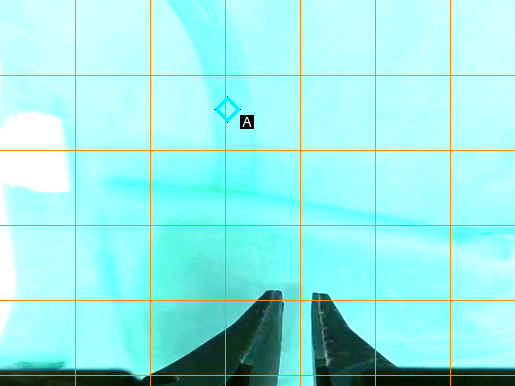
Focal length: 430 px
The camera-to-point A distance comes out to 15 cm.
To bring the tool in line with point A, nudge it left.
